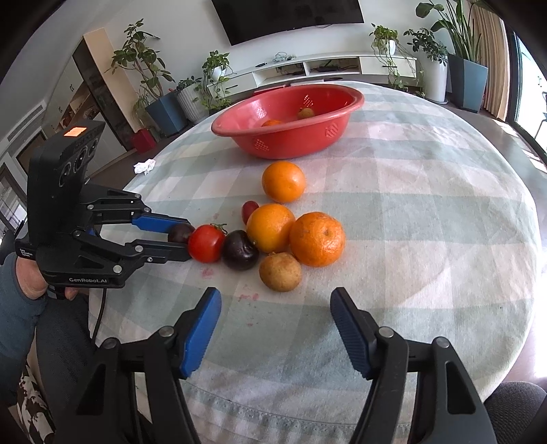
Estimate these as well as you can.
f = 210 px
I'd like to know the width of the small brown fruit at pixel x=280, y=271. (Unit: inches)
1.1in

